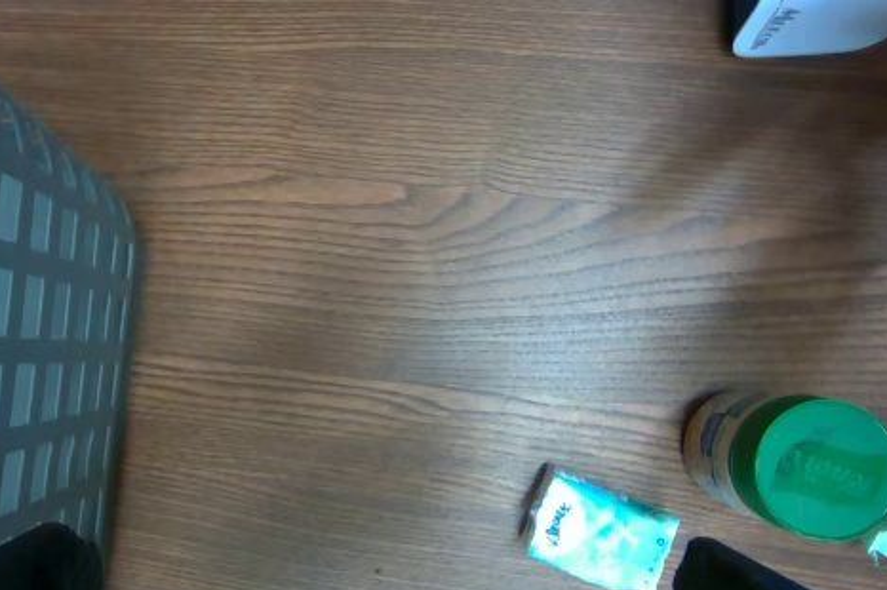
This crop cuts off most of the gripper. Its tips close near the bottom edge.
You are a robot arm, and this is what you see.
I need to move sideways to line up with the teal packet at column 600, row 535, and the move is 12.2 centimetres right.
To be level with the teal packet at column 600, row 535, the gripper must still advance 19.1 centimetres.
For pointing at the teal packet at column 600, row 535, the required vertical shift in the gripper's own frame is down.
